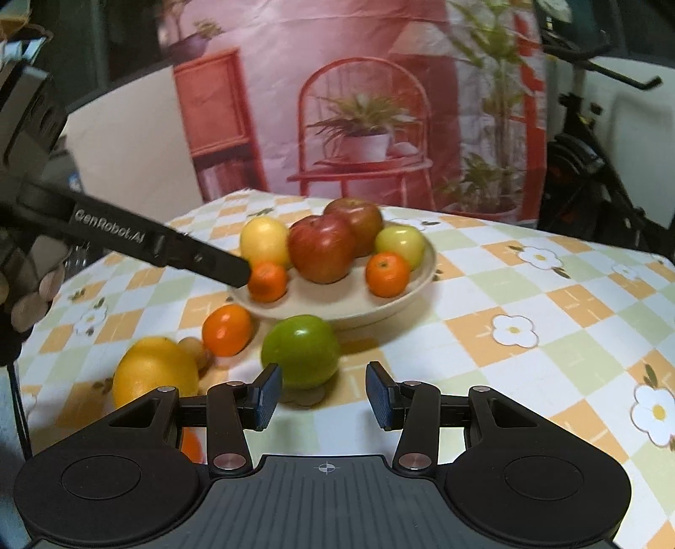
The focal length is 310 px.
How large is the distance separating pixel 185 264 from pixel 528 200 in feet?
4.094

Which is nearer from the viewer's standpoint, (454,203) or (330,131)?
(330,131)

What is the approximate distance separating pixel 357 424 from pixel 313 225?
0.545 feet

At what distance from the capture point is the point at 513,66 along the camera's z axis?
27.94 inches

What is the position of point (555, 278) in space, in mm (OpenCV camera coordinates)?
(231, -17, 250)

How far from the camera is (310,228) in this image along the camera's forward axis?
26.0cm

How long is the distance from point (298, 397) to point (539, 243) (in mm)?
332

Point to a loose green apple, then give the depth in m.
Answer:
(301, 350), 0.173 m

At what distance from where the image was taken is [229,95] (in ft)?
2.412

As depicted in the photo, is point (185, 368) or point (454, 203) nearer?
point (185, 368)

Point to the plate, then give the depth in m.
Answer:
(337,305), 0.262 m

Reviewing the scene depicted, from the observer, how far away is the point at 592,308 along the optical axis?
0.204 meters

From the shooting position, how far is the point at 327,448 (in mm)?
157

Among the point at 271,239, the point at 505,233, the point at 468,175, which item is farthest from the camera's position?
the point at 468,175

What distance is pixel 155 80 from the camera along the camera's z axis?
88.7 cm

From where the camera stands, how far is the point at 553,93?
767 millimetres

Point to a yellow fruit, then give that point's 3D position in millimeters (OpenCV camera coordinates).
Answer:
[154,372], at (-92, 42, 150)

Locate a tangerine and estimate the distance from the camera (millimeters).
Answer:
(226, 330), 218 millimeters

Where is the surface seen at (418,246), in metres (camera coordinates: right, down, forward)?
(0.084, -0.043, 0.266)

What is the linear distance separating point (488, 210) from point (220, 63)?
1.011m

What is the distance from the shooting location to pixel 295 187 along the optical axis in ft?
3.012

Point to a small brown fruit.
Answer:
(194, 350)
